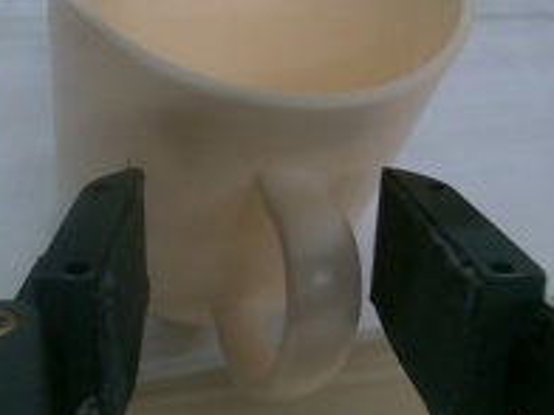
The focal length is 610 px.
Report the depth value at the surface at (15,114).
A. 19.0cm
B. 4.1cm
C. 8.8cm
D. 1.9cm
A
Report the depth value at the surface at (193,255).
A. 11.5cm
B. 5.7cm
A
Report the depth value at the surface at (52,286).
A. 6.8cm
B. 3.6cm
A
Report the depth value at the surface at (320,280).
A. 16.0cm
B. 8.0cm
B
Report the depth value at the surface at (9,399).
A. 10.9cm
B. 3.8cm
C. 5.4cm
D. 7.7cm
C
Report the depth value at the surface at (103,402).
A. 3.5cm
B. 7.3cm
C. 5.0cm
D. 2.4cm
B
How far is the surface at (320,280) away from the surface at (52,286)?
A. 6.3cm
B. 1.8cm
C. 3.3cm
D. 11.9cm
C
